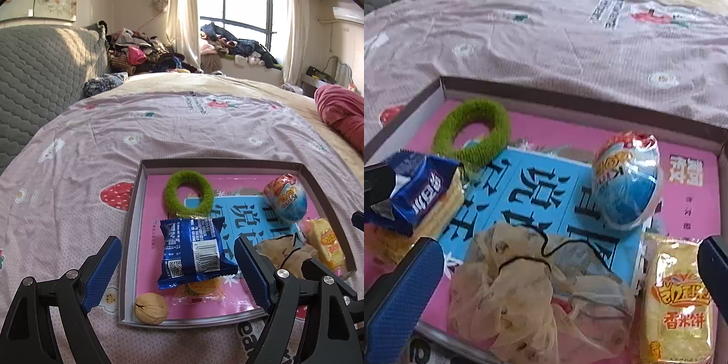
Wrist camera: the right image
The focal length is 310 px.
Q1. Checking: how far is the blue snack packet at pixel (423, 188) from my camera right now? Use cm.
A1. 17.5 cm.

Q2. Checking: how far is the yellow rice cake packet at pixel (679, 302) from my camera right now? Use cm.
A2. 14.4 cm.

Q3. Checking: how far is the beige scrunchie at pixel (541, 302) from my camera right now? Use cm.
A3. 12.9 cm.

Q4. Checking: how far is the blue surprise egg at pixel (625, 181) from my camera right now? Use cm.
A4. 18.3 cm.

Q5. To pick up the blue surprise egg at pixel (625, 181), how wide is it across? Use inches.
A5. 1.8 in.

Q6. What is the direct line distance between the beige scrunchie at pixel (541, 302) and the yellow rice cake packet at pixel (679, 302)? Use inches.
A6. 2.9 in.

